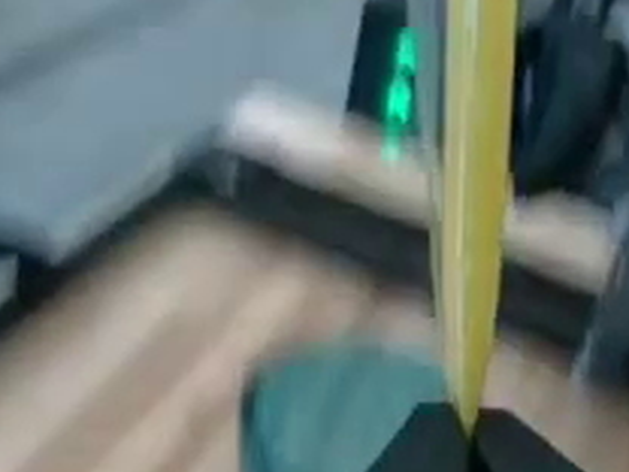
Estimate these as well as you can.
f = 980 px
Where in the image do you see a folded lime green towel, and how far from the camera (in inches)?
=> Folded lime green towel not visible
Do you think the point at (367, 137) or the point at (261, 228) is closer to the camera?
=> point at (261, 228)
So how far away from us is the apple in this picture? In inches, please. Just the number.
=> Apple not found
